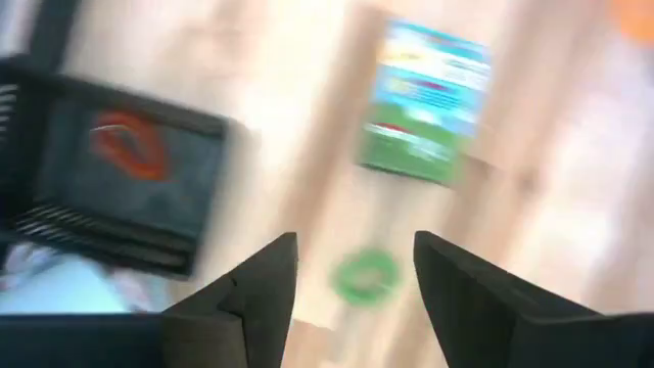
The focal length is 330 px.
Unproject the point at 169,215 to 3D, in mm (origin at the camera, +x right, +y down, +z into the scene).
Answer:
(-127, 22, 261)

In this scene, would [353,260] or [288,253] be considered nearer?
[288,253]

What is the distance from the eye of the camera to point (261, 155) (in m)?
0.266

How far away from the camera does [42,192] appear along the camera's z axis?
246 millimetres

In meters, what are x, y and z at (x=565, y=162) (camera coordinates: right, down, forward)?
(0.208, -0.022, 0.288)

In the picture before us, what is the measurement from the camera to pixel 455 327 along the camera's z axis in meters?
0.080

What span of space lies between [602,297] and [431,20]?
29.7 centimetres

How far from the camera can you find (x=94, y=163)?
25.1 cm

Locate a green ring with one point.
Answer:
(365, 276)

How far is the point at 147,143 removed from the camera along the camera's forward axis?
25.4 cm

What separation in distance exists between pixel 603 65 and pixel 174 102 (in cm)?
35.8

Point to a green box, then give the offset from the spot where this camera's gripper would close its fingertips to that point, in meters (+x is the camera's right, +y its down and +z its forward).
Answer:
[424,103], offset (0.061, -0.081, 0.136)

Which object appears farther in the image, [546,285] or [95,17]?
[546,285]

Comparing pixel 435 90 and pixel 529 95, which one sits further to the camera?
pixel 529 95

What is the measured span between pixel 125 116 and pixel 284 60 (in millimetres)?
128

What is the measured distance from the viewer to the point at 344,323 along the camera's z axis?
0.289 meters

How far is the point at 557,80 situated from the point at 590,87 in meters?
0.031

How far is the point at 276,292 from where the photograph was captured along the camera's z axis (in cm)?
7.7

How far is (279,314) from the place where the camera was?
8.1 cm

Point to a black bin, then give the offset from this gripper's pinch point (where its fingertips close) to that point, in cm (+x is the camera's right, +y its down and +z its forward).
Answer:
(123,195), offset (-17.1, -1.2, 14.6)
